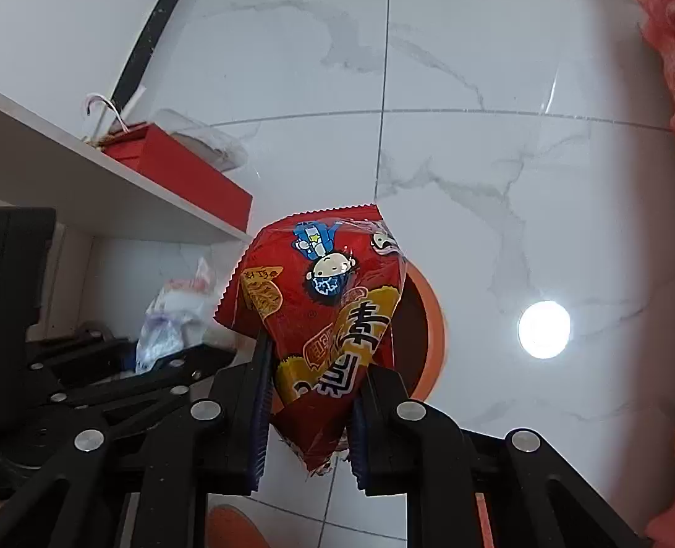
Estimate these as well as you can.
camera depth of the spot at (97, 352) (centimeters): 17.4
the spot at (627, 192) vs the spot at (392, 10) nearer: spot at (627, 192)
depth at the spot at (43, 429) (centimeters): 9.0
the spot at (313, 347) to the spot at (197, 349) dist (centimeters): 10.9
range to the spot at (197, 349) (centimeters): 18.2
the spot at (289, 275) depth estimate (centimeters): 10.8
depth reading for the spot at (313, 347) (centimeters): 9.6
